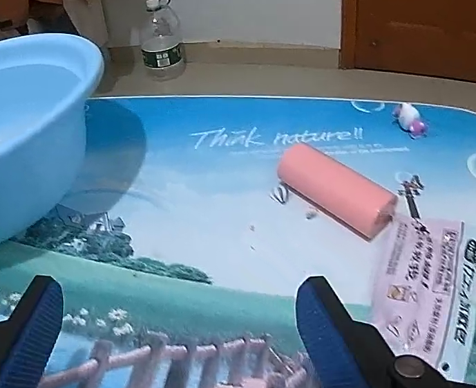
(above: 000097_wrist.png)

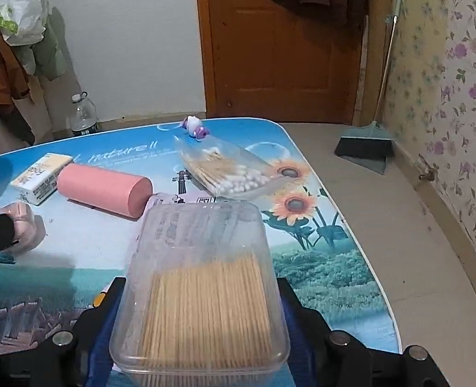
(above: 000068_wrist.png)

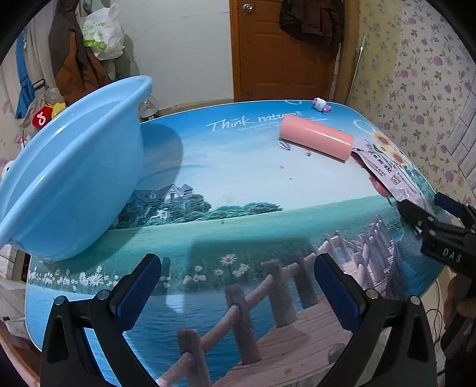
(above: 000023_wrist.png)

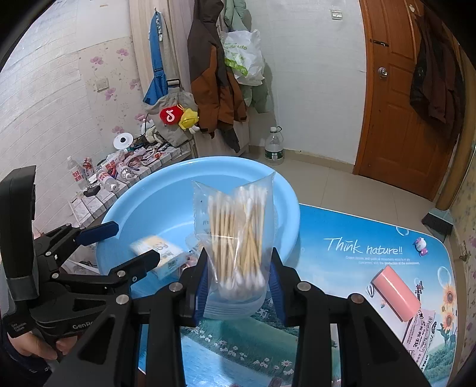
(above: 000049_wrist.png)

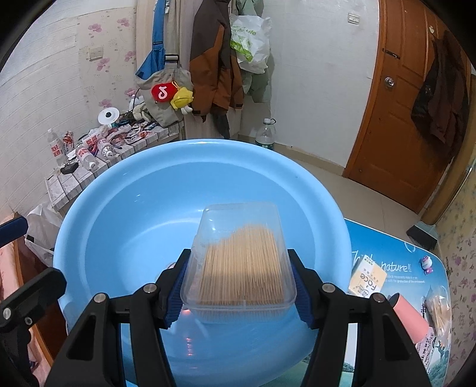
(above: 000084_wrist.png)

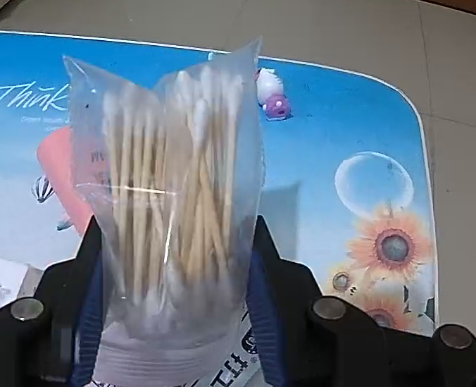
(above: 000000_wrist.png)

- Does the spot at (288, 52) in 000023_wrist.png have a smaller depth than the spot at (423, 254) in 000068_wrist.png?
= nope
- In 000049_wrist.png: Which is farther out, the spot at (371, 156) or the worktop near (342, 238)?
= spot at (371, 156)
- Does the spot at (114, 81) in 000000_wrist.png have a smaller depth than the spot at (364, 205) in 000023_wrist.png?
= yep
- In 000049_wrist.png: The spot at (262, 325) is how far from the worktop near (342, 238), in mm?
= 183
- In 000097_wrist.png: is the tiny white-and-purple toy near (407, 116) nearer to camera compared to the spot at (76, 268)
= nope
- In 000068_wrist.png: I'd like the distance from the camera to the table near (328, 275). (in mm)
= 173
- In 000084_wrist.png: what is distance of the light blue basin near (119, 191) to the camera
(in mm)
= 184
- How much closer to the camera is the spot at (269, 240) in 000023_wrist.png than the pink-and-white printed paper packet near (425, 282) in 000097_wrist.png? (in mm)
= 104
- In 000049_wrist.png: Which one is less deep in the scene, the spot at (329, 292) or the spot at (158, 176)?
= spot at (329, 292)
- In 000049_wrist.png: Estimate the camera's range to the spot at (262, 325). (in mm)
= 178
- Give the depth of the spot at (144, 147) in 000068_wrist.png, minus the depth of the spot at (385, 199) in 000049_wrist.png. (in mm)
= -734
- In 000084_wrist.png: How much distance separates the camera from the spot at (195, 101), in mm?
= 806
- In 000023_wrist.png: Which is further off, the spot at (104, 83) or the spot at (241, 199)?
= spot at (104, 83)
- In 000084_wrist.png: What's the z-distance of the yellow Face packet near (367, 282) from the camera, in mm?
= 163
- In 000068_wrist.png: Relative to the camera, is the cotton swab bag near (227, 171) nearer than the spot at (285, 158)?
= yep
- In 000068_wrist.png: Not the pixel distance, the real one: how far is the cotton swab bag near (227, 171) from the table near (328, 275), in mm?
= 114
